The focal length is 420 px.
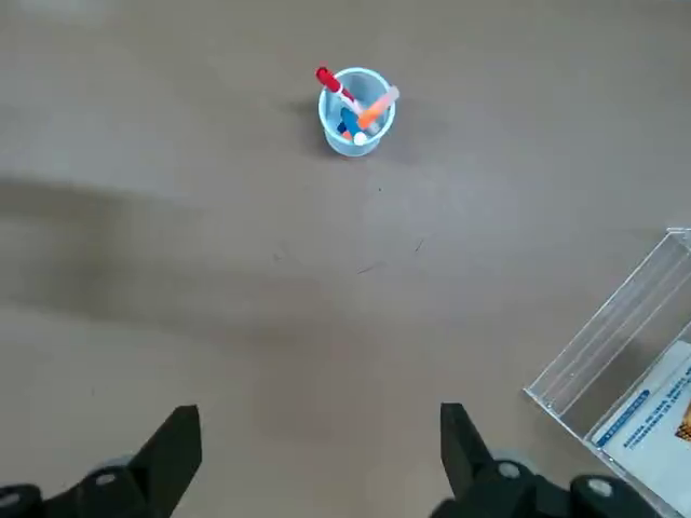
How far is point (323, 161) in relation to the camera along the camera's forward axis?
0.593 m

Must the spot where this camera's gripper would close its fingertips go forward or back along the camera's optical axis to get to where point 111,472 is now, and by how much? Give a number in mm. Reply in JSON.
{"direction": "back", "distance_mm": 49}

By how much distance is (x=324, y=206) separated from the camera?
1.958ft

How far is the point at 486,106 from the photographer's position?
587 mm

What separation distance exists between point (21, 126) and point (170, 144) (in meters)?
0.214

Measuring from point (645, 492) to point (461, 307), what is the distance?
29.2 cm

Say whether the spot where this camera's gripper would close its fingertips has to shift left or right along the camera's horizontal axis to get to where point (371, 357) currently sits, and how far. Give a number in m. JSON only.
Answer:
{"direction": "right", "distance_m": 0.045}

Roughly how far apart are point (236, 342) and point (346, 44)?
1.484ft

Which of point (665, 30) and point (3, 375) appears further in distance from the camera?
point (3, 375)

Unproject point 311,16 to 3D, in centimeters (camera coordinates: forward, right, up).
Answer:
(58.0, -5.0, 34.1)

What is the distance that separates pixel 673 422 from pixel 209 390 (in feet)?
1.932

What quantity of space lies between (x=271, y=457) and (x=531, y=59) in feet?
2.252

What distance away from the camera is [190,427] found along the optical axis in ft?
0.439

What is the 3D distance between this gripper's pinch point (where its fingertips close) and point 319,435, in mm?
507

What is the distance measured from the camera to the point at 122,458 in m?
0.623

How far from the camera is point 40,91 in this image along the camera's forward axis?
0.588 m

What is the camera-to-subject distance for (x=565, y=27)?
57.9 cm

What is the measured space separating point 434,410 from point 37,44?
77.1 cm

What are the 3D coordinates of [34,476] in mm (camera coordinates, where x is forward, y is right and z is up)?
(625, -470, -324)

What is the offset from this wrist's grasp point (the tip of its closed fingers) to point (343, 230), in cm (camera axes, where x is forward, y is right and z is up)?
(44.3, 0.4, 9.8)

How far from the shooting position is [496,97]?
0.586m

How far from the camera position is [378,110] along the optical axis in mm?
496

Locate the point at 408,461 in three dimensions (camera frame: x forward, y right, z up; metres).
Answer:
(0.621, 0.092, -0.300)
